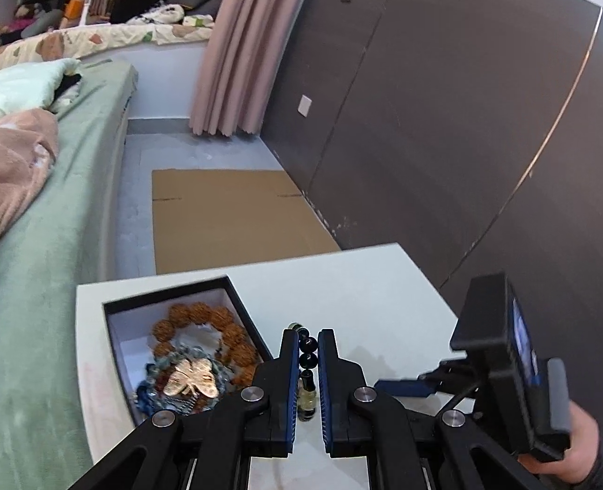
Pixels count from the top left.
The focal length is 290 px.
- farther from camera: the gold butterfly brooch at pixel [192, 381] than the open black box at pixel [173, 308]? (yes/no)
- no
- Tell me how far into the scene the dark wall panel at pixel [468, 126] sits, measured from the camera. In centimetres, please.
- 62 centimetres
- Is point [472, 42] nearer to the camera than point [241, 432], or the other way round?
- point [241, 432]
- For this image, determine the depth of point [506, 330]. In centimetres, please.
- 11 centimetres
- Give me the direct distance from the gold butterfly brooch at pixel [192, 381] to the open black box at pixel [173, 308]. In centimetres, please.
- 6 centimetres
